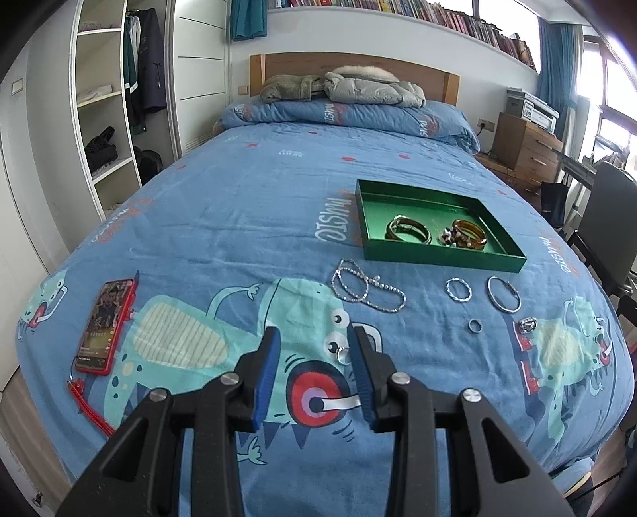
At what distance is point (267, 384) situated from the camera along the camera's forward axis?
0.08 metres

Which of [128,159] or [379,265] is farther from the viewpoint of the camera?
[128,159]

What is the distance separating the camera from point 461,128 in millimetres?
1085

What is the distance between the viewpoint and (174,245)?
14.22 inches

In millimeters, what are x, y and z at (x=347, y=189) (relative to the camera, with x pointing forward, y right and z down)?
(508, 69, -171)

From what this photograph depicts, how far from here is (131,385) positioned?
19.2cm

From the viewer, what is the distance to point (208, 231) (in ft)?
1.27

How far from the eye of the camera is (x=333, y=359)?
236 millimetres

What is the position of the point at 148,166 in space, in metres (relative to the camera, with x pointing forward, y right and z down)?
(1.130, -1.004, -0.610)

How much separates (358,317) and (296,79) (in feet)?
4.73

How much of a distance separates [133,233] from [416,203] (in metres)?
0.60

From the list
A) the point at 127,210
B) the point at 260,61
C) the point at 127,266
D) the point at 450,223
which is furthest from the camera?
the point at 260,61

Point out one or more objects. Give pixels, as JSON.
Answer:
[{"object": "open wardrobe", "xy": [108, 111]}, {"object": "red-cased phone", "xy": [104, 326]}, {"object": "plain silver hoop", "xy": [505, 299]}, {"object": "bead necklace", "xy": [368, 289]}, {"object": "chunky silver ring", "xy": [528, 325]}, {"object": "small grey ring", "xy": [475, 325]}]

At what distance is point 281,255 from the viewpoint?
34.1cm

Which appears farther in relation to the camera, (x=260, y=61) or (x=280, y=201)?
(x=260, y=61)

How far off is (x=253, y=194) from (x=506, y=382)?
0.54 metres

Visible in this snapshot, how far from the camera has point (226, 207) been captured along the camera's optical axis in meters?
0.44

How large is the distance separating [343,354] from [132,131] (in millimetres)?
1456
